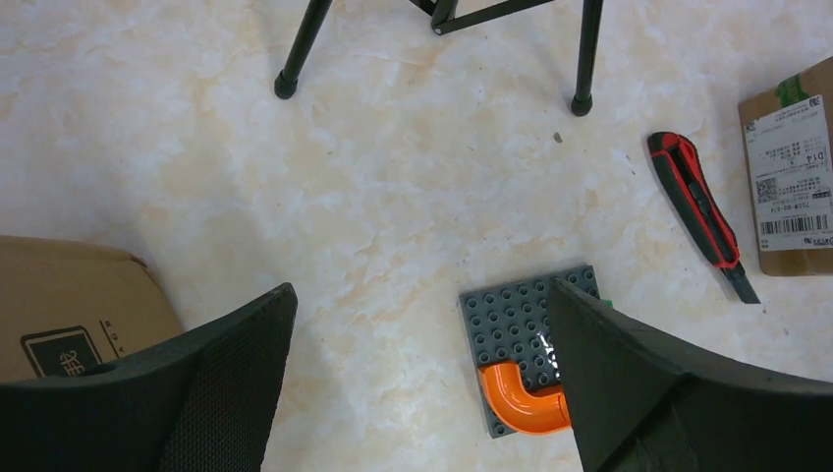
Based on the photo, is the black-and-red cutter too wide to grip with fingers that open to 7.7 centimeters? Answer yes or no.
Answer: no
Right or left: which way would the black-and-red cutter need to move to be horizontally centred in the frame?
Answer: left
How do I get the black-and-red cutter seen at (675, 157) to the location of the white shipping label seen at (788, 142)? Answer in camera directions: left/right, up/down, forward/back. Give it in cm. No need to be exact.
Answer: right: 9 centimeters / up: 1 centimeter / back: 2 centimeters
